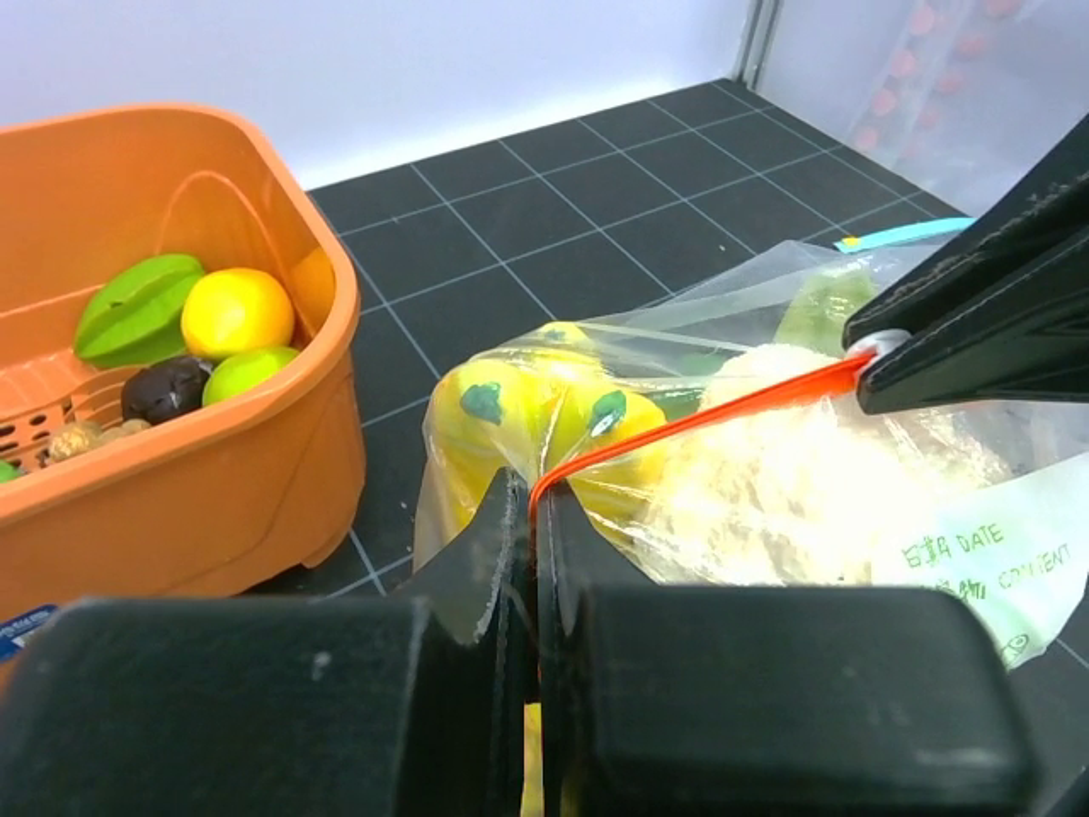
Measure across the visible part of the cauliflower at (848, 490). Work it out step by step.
Physical size ≈ 7.5 cm
Endpoints: (657, 490), (972, 490)
Apparent size = 972 - 657 = 315 px
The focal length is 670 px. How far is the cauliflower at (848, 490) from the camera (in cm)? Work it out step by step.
Distance from the camera = focal length × physical size / apparent size = 670 × 7.5 / 315 = 16.0 cm
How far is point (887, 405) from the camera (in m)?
0.157
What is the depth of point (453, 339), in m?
0.517
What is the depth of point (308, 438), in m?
0.301
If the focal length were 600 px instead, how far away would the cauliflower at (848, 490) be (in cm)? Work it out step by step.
Distance from the camera = focal length × physical size / apparent size = 600 × 7.5 / 315 = 14.3 cm
